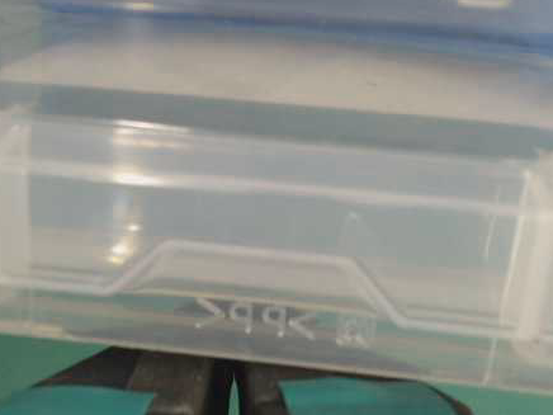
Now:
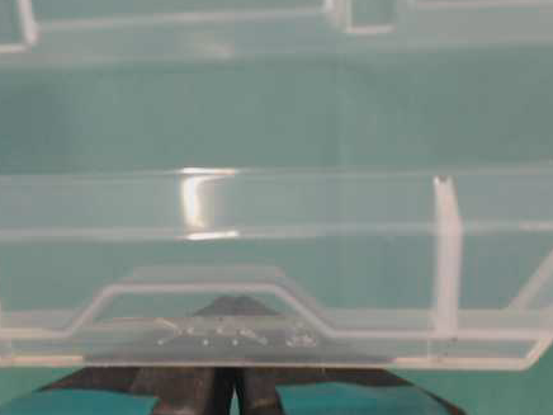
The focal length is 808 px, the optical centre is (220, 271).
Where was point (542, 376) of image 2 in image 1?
out of view
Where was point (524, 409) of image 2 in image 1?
out of view
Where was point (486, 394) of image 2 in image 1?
out of view
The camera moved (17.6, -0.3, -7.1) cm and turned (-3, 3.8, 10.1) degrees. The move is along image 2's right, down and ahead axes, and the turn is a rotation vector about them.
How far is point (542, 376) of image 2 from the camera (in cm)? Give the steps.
Match in image 1: out of view, so can't triangulate
Estimated depth ≈ 36.5 cm
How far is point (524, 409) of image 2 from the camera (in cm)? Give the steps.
Match in image 1: out of view, so can't triangulate
Estimated depth ≈ 37.1 cm
